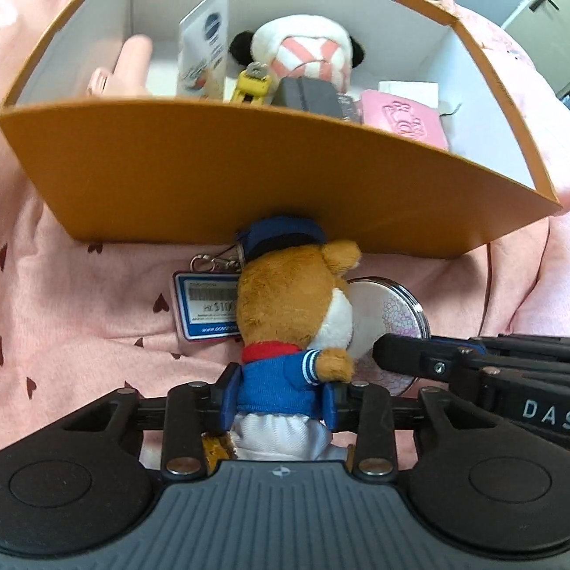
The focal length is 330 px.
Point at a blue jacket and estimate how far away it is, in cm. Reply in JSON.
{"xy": [282, 384], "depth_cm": 11.8}
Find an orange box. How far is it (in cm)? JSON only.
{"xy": [163, 169], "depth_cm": 11.6}
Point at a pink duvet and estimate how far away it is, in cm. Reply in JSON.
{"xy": [41, 321], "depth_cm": 14.9}
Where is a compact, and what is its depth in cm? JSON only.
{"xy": [384, 307], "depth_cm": 16.5}
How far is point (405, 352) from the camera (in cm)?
14.6
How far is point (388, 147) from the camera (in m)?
0.111
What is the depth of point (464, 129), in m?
0.228
